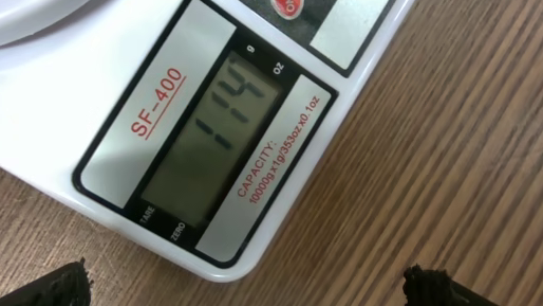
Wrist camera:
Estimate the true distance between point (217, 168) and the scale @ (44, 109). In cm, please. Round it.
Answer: around 5cm
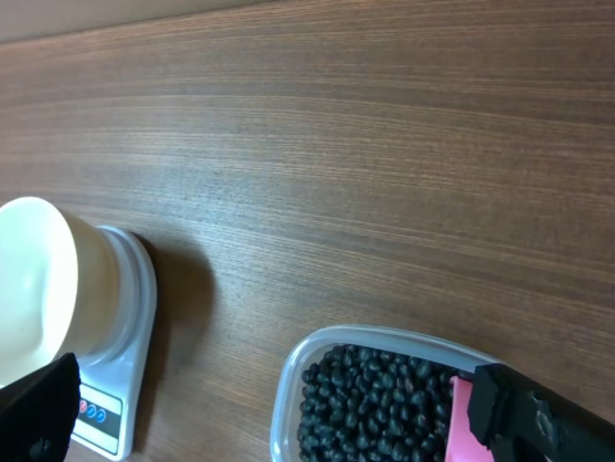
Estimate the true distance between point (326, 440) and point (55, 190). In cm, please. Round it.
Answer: around 44cm
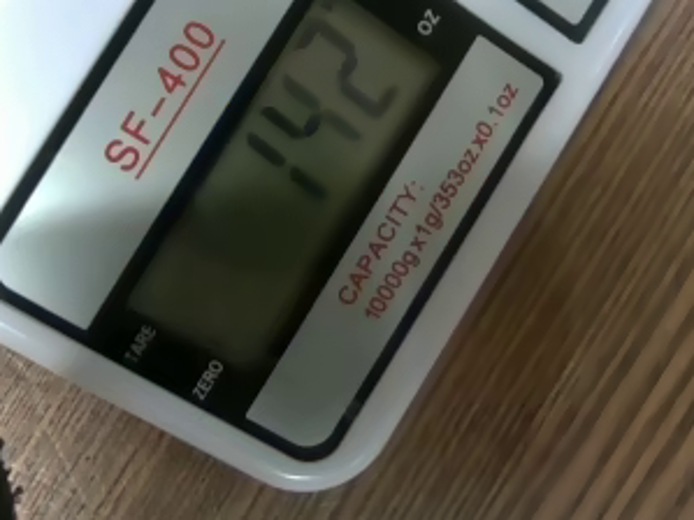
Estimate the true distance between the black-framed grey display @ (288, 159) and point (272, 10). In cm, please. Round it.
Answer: around 2cm
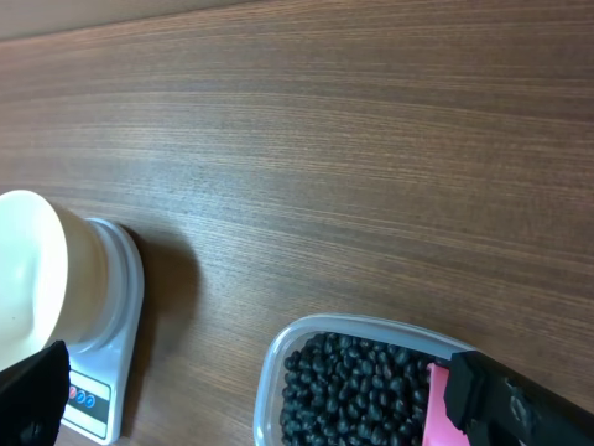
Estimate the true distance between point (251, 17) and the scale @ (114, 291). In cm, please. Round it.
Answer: around 31cm
